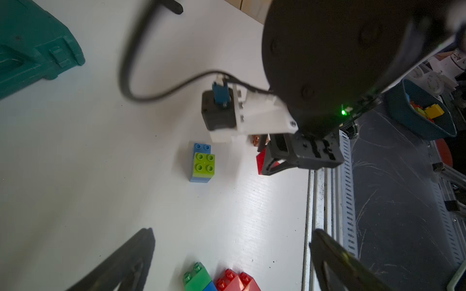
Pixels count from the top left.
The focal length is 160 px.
Estimate the width of the lime lego brick @ (204,161): is it above 2 inches?
A. Yes B. No
B.
in the picture, is the red lego brick @ (233,282) down or up relative to the lime lego brick @ (204,161)?
A. down B. up
A.
